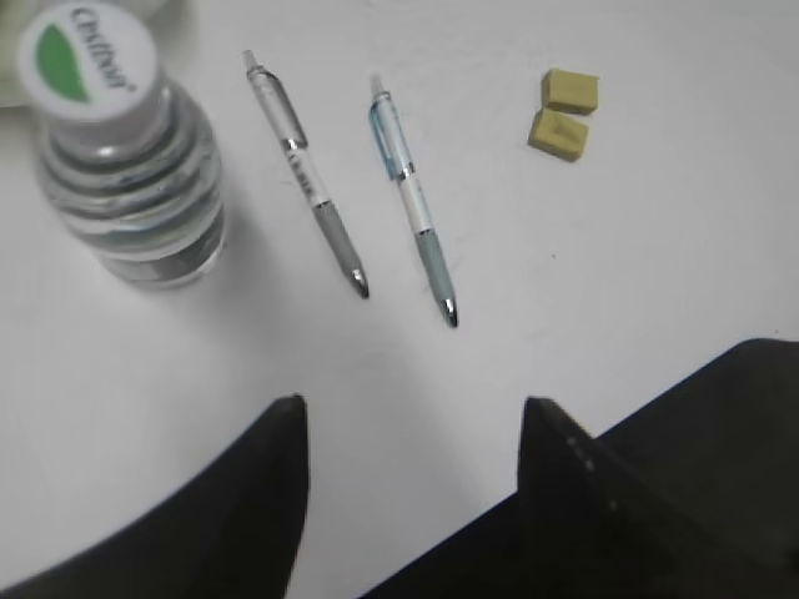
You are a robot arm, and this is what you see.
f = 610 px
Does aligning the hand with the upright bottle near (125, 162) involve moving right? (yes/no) No
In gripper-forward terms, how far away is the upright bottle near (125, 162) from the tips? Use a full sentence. Projected onto the approach axis, the distance from the fingertips to the upright bottle near (125, 162) comes to 6.6 centimetres.
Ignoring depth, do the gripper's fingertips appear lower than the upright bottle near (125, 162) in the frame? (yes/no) Yes.
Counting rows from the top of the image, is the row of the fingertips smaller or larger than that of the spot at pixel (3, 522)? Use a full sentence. The row number is smaller for the fingertips.
